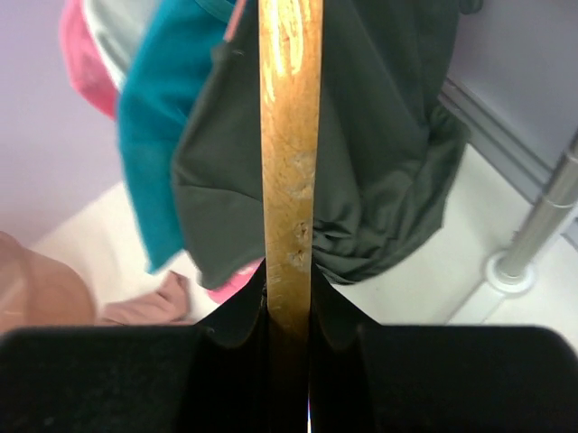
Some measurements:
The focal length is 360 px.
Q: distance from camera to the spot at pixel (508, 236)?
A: 18.9 inches
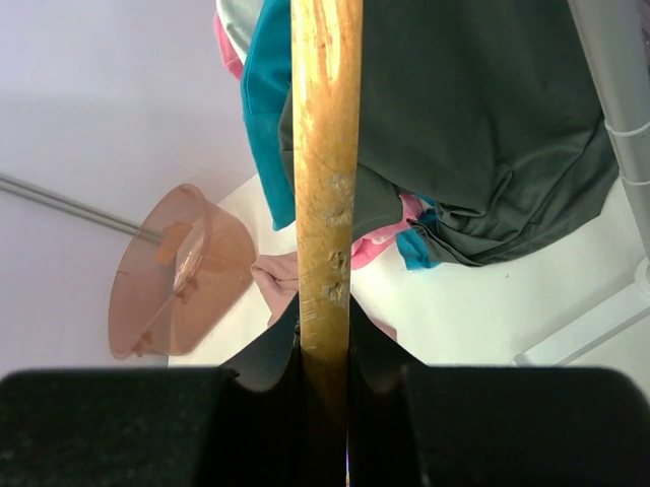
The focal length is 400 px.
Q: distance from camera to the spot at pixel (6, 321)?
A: 32.5 inches
